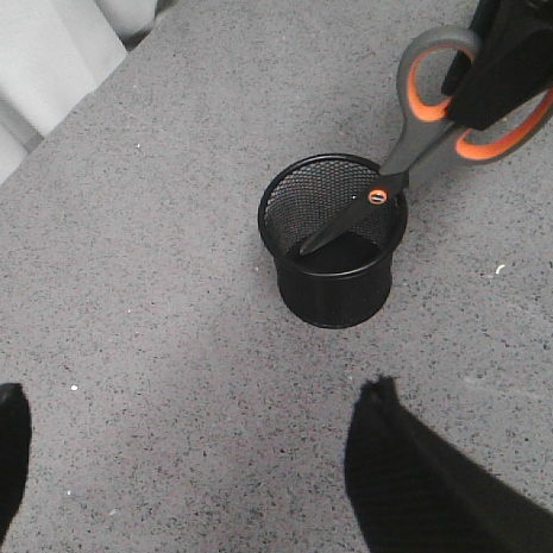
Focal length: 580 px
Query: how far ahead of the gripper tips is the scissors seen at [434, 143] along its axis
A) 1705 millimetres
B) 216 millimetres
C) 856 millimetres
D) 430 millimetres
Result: B
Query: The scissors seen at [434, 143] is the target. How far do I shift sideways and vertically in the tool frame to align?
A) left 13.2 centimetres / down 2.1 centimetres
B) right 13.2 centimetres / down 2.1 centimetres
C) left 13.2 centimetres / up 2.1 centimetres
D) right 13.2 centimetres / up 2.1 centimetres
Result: D
